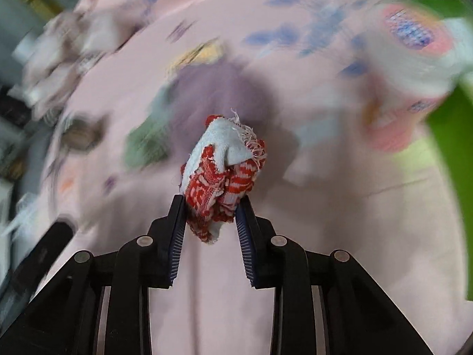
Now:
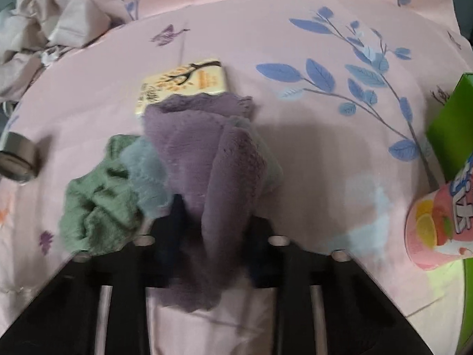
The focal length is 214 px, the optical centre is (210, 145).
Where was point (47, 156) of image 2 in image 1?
[104, 131]
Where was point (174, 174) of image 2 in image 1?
[189, 102]
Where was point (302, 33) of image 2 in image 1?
[277, 7]
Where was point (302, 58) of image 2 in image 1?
[275, 26]
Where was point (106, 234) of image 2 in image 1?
[154, 147]
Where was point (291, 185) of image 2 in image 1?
[265, 105]
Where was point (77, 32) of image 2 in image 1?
[108, 40]
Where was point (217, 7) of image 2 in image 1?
[214, 0]
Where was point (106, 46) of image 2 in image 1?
[135, 47]
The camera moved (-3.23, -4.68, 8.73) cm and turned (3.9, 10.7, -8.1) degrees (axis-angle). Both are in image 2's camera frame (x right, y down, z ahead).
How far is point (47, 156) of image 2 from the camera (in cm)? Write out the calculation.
Match in image 1: (104, 131)
Lens distortion: too large to triangulate
Depth by eye ≈ 19.6 cm
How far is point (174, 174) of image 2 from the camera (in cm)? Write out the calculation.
Match in image 1: (189, 102)
Lens distortion: small
Without the rotation = (189, 102) rotated by (-3.9, -10.7, 8.1) degrees = (154, 110)
Shift in y = 110 − 174 = -64 px
Pixels from centre = 110 − 145 = -35 px
Depth = (focal length × move down − pixels from centre × move ahead) ÷ shift = (214 × (-4.68) − (-35) × 8.73) ÷ (-64) = (-1001.52 − (-305.55)) ÷ (-64) = -695.97 ÷ (-64) = 10.9 cm
